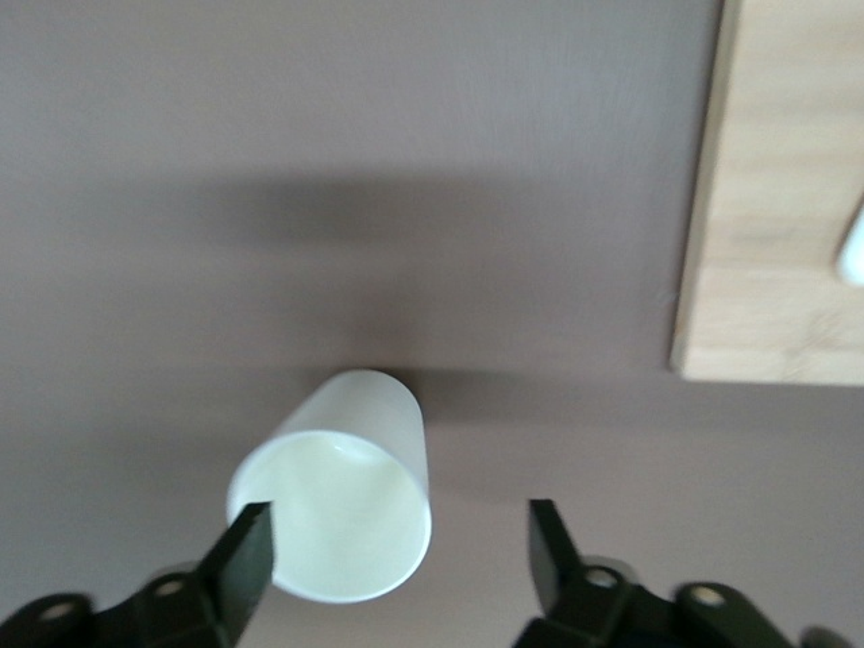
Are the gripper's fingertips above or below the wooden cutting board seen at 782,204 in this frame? below
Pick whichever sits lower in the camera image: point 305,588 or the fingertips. point 305,588
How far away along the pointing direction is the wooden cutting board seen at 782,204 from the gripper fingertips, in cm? 6.3 cm
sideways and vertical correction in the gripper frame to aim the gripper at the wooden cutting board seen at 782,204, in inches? 6.1 in right, 4.1 in up
